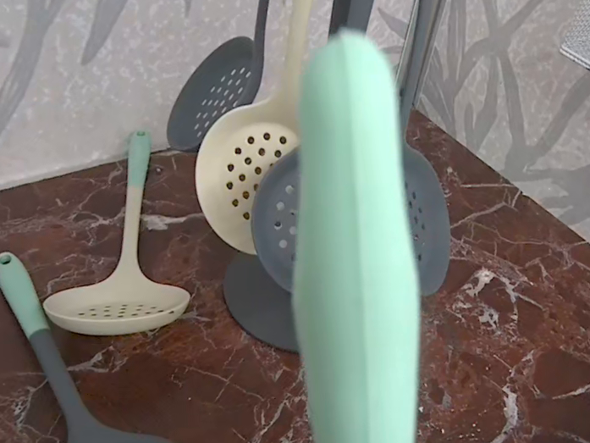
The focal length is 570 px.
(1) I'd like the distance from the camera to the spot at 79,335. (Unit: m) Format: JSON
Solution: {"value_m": 0.48}
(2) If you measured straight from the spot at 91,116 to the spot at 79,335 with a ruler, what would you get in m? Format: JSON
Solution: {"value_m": 0.25}
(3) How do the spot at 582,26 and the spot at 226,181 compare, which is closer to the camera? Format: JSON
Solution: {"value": "spot at 226,181"}
